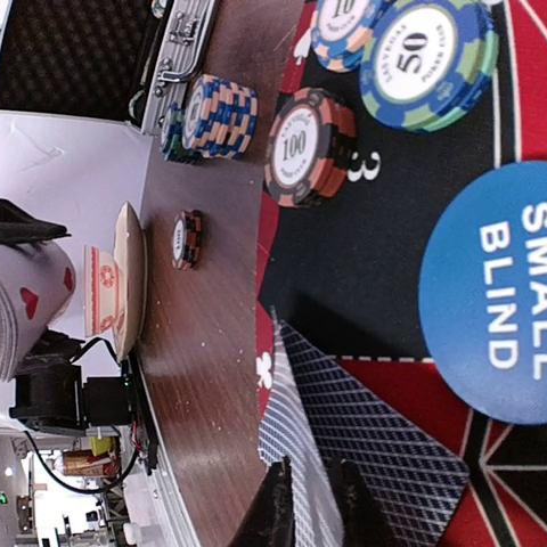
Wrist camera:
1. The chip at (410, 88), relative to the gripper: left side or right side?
right
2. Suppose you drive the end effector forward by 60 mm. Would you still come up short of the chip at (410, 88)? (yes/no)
no
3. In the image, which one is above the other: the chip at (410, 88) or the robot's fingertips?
the chip at (410, 88)
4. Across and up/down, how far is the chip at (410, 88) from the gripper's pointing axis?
23 mm right, 93 mm up
